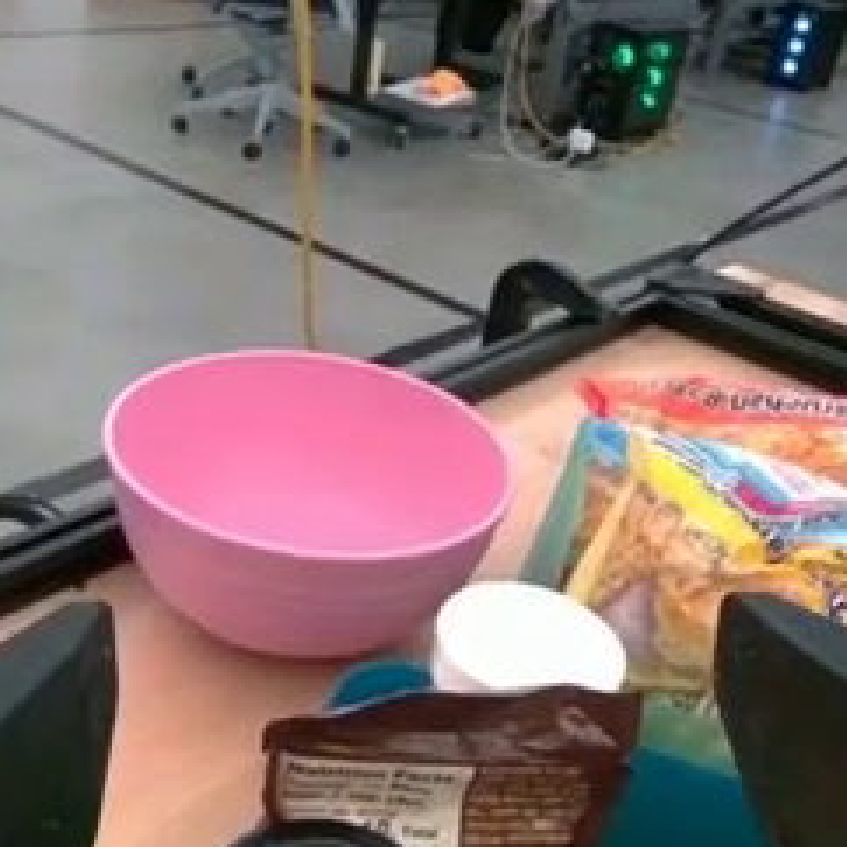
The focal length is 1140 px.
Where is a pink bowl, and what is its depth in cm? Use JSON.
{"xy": [313, 477], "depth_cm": 47.8}
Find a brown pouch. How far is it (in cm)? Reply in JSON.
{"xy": [484, 775], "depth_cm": 23.7}
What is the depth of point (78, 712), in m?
0.093
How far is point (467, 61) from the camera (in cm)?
509.1
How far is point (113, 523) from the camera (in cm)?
45.1
